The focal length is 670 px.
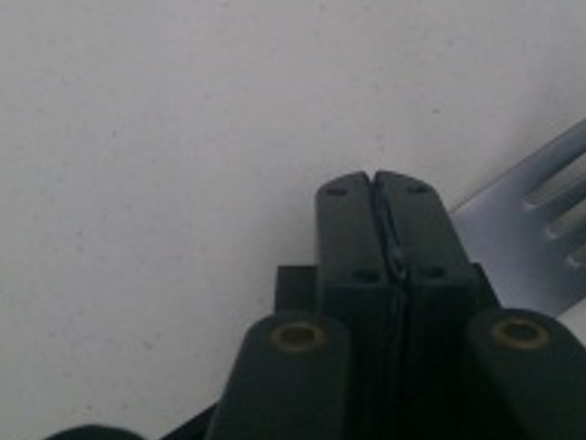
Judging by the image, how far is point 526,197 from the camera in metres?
0.10

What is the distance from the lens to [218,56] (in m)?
0.12

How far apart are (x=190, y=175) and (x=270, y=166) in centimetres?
1.4

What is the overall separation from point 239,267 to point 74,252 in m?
0.03

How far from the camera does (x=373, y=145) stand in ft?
0.39

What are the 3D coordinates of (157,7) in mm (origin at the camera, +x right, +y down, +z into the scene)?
(-25, -39, 122)

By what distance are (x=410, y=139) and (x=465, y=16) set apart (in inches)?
0.98

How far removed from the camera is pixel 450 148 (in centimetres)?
11.6

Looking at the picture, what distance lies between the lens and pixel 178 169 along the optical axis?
0.12 m

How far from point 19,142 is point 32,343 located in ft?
0.12

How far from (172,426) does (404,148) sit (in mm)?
62

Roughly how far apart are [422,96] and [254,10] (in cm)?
3.5

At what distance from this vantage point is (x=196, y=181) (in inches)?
4.65

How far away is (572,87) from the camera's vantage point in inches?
4.56

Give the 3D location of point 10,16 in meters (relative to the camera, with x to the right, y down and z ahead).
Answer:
(-0.053, -0.038, 0.123)

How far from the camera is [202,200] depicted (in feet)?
0.39

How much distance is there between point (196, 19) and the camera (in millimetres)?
121

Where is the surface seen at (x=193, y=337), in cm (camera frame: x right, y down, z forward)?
(-1.7, 2.0, 11.5)
